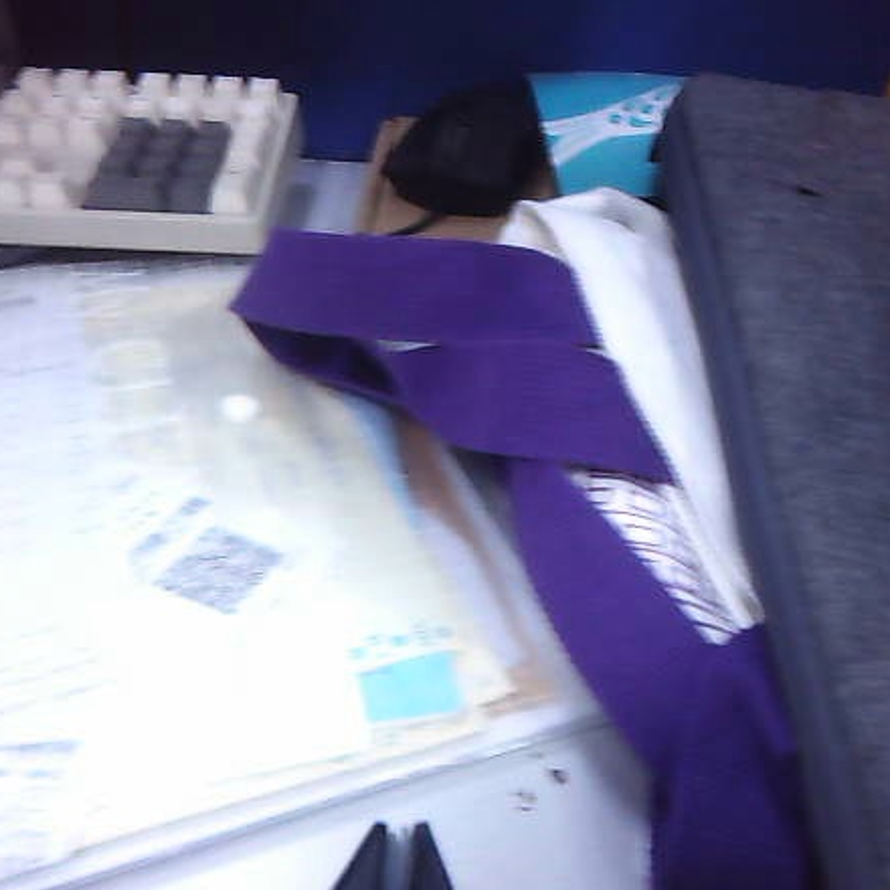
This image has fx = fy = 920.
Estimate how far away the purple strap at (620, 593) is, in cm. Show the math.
Physical span ~ 20.8 cm
Edge pixels: (363, 238), (810, 855)
Apparent span = sqrt((810 - 363)**2 + (855 - 238)**2) = 762 px
Distance = focal length * physical span / apparent span = 920 * 20.8 / 762 = 25.1 cm
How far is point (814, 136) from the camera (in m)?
0.356
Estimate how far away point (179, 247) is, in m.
0.429
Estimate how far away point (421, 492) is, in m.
0.312
